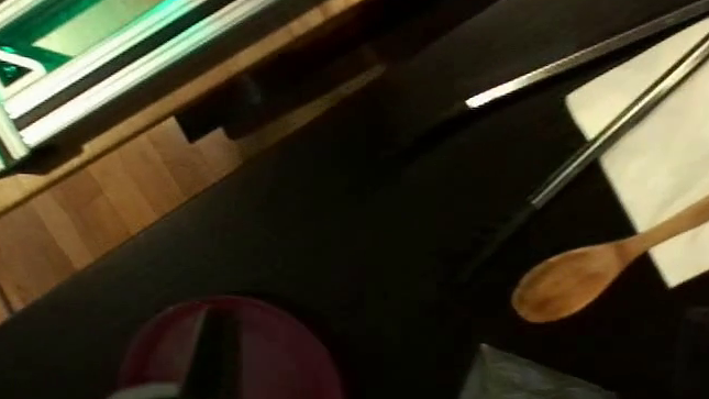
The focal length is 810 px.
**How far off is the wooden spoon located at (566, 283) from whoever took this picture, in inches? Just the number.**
24.5

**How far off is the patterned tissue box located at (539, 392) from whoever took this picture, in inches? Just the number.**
22.9

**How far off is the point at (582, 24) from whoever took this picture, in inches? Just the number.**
23.5

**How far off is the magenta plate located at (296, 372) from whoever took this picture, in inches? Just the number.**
25.5

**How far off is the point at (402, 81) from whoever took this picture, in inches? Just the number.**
24.0

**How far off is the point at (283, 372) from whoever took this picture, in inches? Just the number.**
25.6

